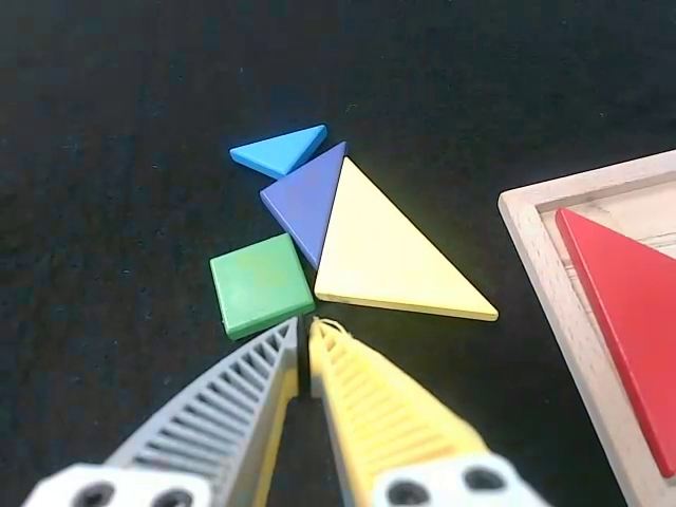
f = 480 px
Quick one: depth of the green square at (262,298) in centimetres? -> 17.9 centimeters
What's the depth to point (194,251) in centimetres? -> 20.5 centimeters
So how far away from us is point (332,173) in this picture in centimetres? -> 20.3 centimeters
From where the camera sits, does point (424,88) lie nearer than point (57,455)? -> nope
